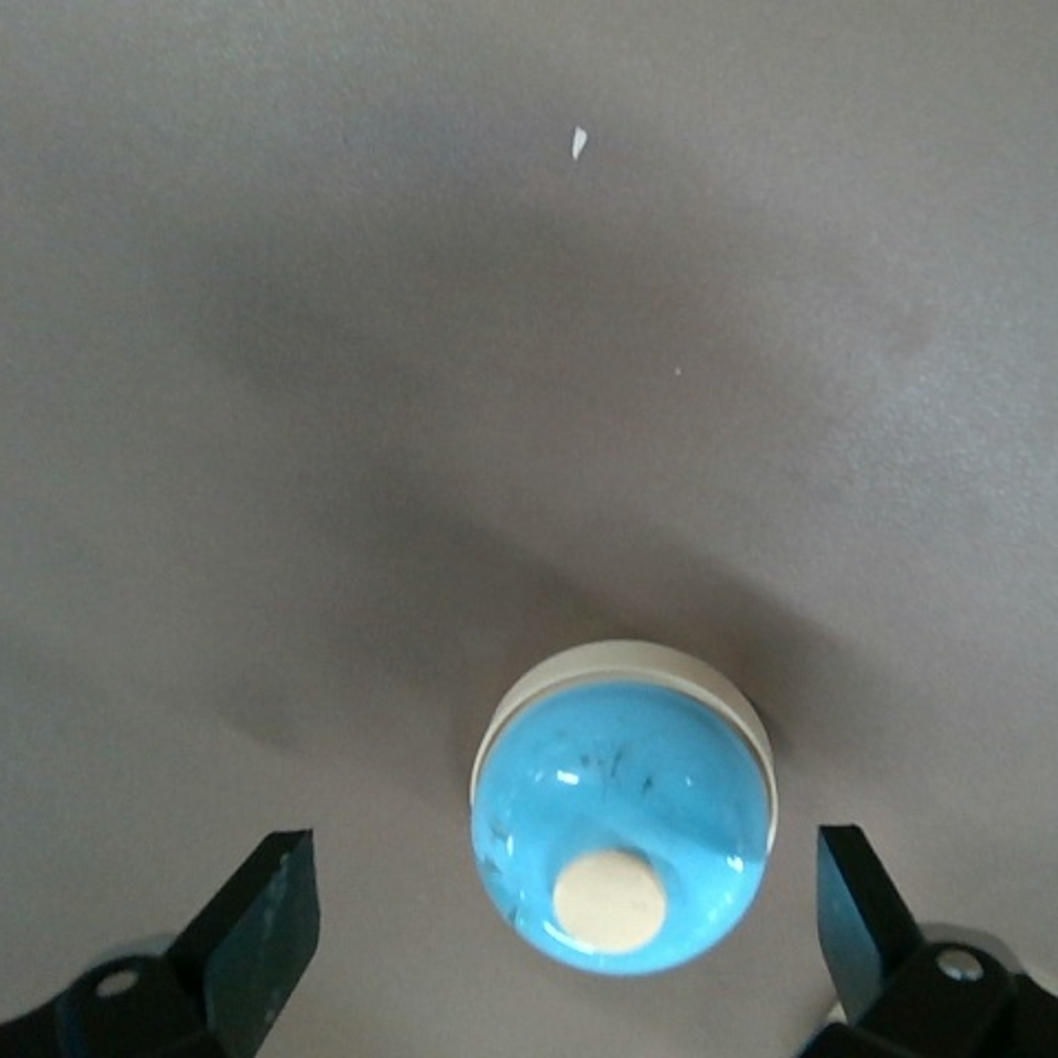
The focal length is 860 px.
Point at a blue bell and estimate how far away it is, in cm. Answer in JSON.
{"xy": [620, 838], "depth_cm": 14.6}
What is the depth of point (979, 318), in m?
0.159
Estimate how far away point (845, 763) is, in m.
0.182
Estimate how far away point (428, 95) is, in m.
0.158
